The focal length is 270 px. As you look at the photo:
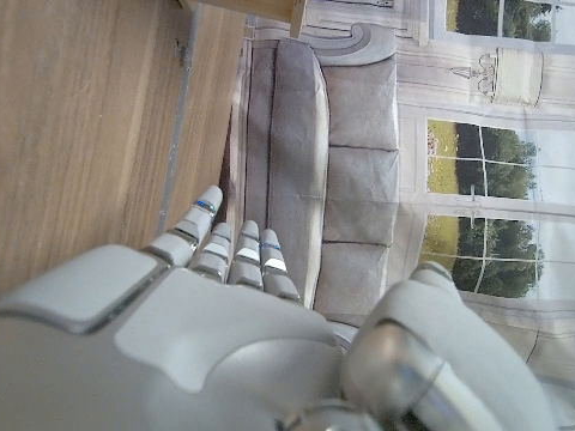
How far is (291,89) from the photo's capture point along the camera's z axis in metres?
0.559

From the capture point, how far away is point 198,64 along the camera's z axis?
0.334 m

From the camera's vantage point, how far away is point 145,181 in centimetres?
24.6

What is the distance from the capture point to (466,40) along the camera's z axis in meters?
0.591

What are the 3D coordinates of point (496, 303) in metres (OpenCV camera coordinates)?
(0.452, 0.176, 0.553)

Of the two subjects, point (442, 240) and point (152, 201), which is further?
point (442, 240)

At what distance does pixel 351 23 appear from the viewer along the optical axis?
1.927 feet

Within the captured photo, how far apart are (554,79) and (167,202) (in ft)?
2.756

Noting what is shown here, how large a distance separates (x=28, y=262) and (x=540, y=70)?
0.900 metres

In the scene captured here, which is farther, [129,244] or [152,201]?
[152,201]

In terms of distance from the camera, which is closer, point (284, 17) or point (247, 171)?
point (284, 17)

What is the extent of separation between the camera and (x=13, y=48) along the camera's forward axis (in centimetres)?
11.6

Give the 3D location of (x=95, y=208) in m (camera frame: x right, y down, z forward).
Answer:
(-0.127, -0.004, 0.182)

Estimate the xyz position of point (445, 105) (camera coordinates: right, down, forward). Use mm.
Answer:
(345, -221, 577)

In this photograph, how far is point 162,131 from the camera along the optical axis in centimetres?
26.6

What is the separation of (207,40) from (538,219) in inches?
27.90

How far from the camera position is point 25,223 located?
0.132m

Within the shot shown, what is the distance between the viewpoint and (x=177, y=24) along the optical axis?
264 mm

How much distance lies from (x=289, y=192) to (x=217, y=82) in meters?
0.233

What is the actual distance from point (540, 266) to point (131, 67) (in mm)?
776

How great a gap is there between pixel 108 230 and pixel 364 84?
1.782ft

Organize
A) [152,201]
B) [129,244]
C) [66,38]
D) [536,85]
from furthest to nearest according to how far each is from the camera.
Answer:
1. [536,85]
2. [152,201]
3. [129,244]
4. [66,38]

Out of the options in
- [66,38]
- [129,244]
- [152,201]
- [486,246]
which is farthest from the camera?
[486,246]
